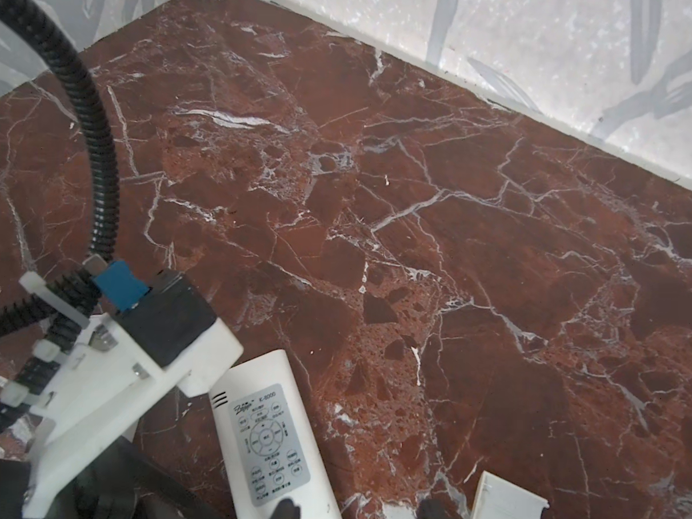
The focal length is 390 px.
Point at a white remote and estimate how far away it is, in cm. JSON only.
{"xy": [266, 434], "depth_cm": 23.8}
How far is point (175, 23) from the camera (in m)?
0.479
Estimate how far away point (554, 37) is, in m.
0.380
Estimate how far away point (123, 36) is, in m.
0.465
